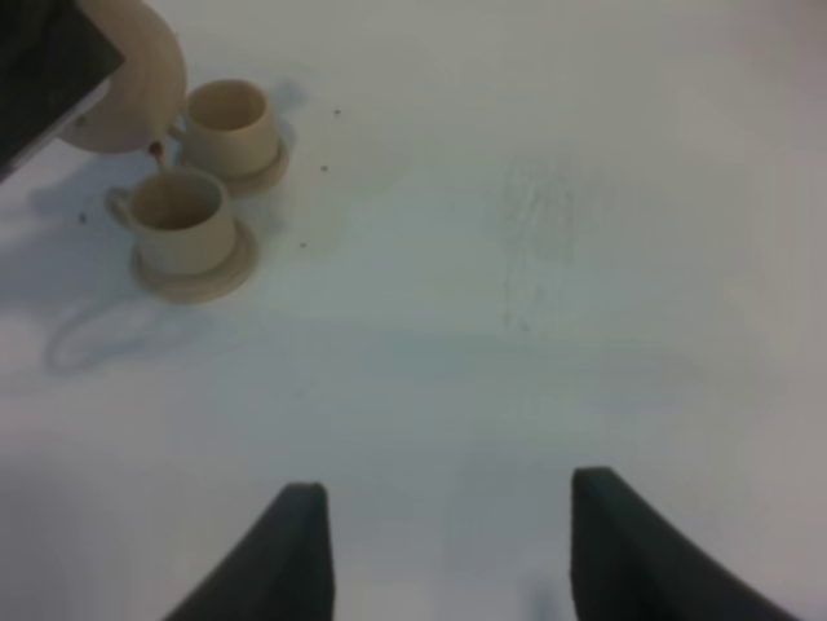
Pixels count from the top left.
Prompt: how far away is the tan saucer seen at (182, 290) from the camera in this shot
Reply in plain English.
Response: It's about 46 cm away.

Prompt: Estimate how far the tan saucer seen at (182, 290) sits to the left or right of the gripper tips. Reply in plain English.
Response: It's 13 cm to the left.

